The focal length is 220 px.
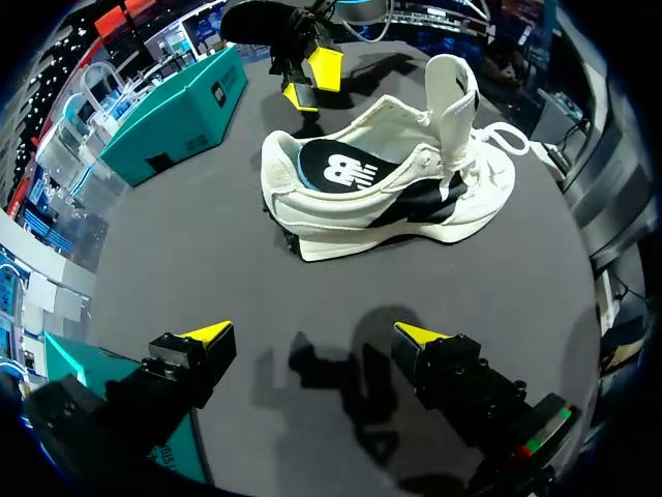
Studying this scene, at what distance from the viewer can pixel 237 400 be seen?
0.176 m

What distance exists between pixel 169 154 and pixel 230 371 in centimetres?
41.8

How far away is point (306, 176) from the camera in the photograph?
15.5 centimetres

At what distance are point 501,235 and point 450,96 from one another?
0.583ft

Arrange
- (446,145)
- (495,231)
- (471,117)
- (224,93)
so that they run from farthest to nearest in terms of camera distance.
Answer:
1. (224,93)
2. (495,231)
3. (446,145)
4. (471,117)

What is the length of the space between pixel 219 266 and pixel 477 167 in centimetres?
29.9

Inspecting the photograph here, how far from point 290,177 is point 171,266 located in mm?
239

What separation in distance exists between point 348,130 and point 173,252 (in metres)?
0.284

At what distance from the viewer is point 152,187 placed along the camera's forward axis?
1.170ft

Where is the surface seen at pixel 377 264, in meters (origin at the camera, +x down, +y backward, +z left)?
(0.017, -0.215, -0.053)

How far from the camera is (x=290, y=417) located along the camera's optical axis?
0.537 feet

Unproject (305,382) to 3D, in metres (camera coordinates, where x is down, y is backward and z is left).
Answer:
(0.127, -0.178, 0.018)

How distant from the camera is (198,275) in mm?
244

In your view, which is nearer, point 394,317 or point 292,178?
point 292,178

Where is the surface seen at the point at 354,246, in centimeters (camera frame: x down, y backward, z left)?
(-0.1, -21.3, -2.9)

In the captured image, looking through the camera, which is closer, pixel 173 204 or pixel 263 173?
pixel 263 173

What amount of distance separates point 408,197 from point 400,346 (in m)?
0.107

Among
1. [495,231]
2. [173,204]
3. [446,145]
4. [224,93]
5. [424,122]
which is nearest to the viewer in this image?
[446,145]

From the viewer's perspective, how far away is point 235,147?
0.342 m

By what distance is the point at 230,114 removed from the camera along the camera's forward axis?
0.391 meters

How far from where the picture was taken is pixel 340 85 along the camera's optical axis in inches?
15.49

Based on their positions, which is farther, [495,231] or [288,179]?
[495,231]

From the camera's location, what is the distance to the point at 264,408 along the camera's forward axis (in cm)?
17.0
